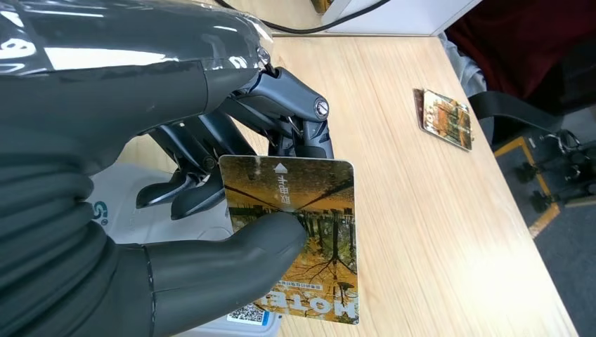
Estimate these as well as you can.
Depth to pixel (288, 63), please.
10.3 inches
